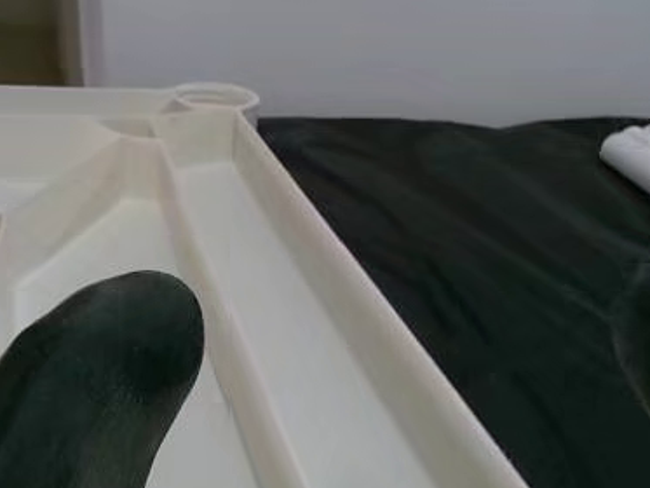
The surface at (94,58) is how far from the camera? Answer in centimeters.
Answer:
around 53.3 centimeters
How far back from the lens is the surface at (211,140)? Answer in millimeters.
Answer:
around 403 millimeters
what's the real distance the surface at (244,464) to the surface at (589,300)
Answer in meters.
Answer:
around 0.196 meters
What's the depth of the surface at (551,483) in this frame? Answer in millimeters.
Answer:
around 213 millimeters
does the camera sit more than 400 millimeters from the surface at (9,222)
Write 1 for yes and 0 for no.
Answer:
0
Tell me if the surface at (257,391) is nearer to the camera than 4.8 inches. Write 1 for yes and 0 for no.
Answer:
0
